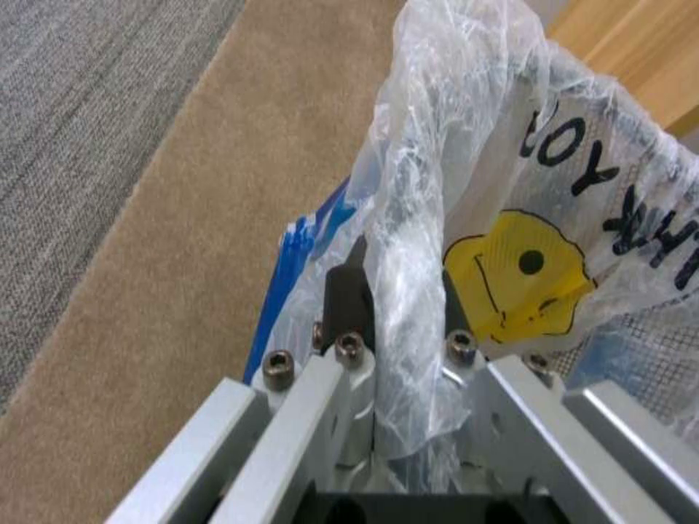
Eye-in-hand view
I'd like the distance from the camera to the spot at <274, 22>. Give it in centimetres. 71.0 centimetres
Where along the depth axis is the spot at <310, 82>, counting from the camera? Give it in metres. 0.698 metres
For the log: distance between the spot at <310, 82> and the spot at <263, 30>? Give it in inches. 4.6 inches
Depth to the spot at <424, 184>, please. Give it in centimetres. 11.8 centimetres
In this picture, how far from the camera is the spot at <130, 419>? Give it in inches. 15.3 inches
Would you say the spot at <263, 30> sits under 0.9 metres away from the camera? yes
